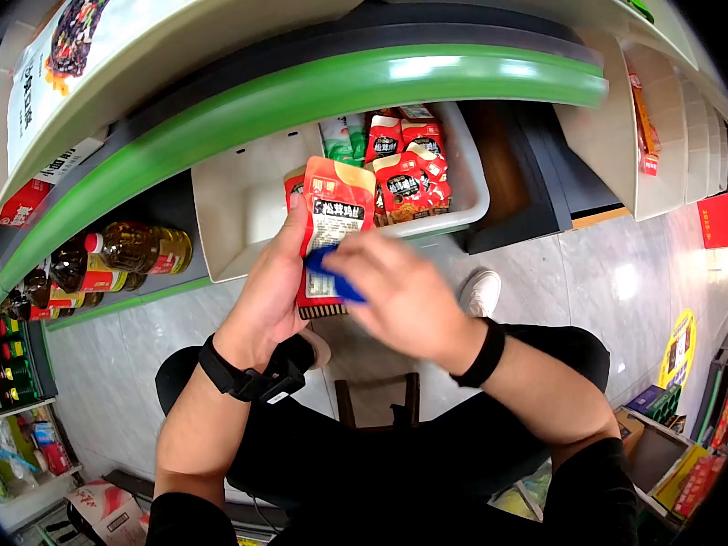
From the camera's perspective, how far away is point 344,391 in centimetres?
66.4

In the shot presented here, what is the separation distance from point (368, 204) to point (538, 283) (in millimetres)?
665

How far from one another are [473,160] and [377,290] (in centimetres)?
35.2

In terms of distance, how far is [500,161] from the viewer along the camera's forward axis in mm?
460

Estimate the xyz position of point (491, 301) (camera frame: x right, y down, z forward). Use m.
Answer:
(0.328, 0.072, 0.661)

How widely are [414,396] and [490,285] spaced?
33.2cm

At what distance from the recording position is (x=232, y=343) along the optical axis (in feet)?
0.697

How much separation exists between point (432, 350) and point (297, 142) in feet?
1.400

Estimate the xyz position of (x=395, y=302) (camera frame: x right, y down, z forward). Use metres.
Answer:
(0.023, 0.022, 0.205)

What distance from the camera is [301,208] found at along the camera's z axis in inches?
8.76

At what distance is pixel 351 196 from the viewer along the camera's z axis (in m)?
0.261

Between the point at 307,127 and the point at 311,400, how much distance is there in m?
0.657

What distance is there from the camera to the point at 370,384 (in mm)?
718

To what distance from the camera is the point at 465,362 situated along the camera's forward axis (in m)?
0.220

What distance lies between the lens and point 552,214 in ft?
1.055

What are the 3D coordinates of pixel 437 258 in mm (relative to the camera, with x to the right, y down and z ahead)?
(190, -37, 710)

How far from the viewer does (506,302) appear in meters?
0.704
